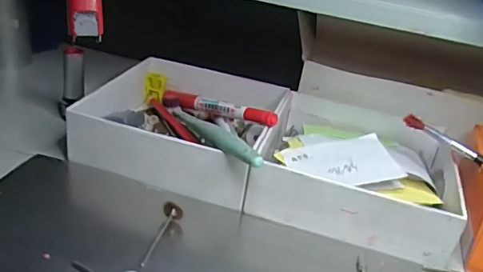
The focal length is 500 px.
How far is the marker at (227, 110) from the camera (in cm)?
39.7
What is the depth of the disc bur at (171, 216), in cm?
28.7
